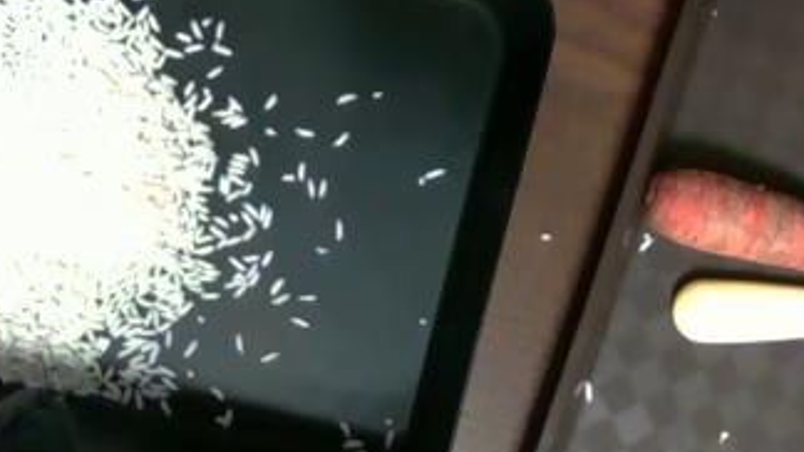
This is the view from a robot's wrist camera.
* **the carrot near x=718, y=214 left/right of gripper:** Right.
* **forward reach from fingertips to the carrot near x=718, y=214:** 16 centimetres.
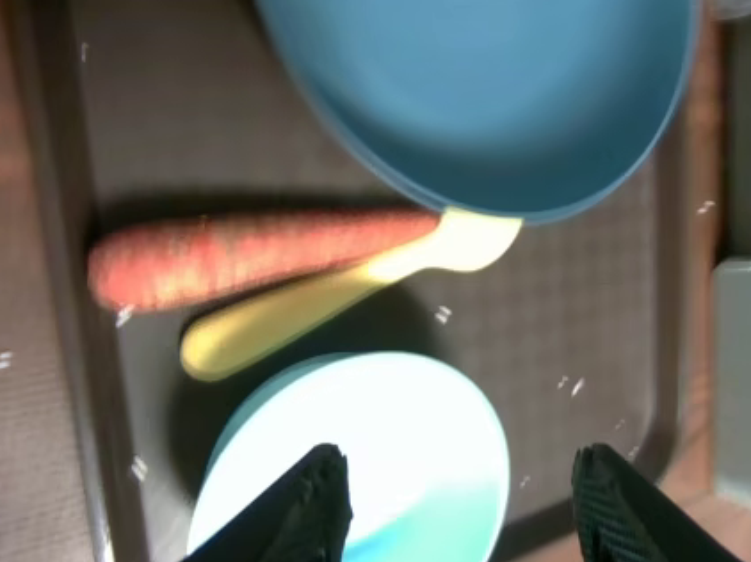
* **the light blue cup near x=388, y=404 left/right of gripper:** Left.
* **forward reach from fingertips to the light blue cup near x=388, y=404:** 11 centimetres.
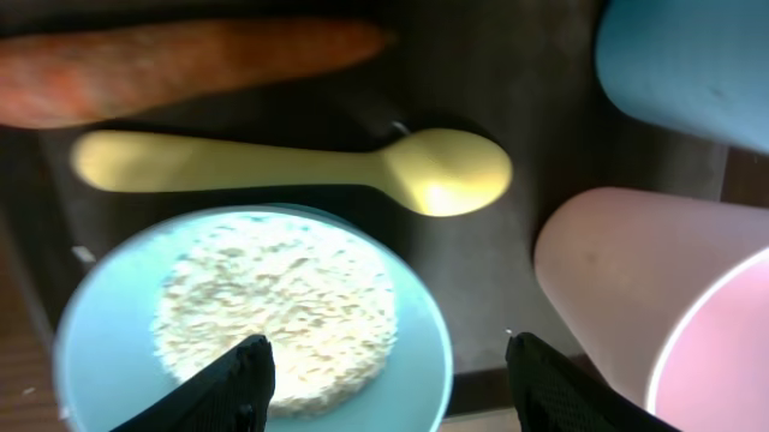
* **the pink cup near x=653, y=258 left/right of gripper:** Right.
* **forward reach from fingertips to the pink cup near x=653, y=258:** 2 centimetres.
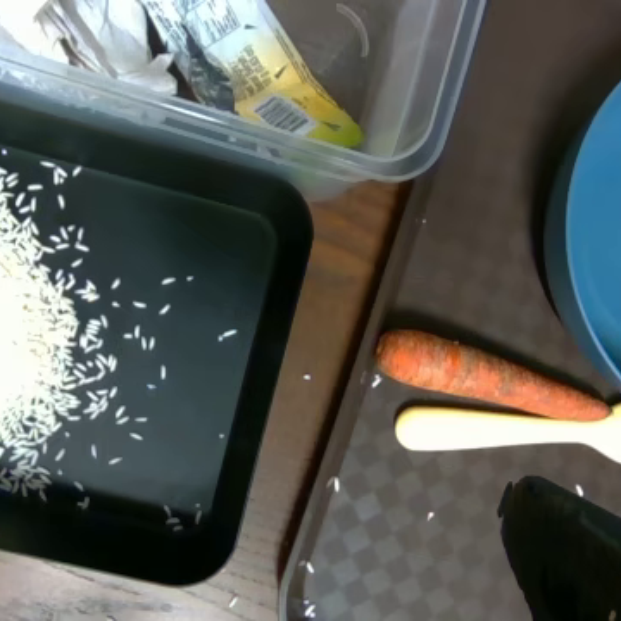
* **the carrot near x=430, y=363 left/right of gripper:** Right.
* **forward reach from fingertips to the carrot near x=430, y=363:** 16 centimetres.
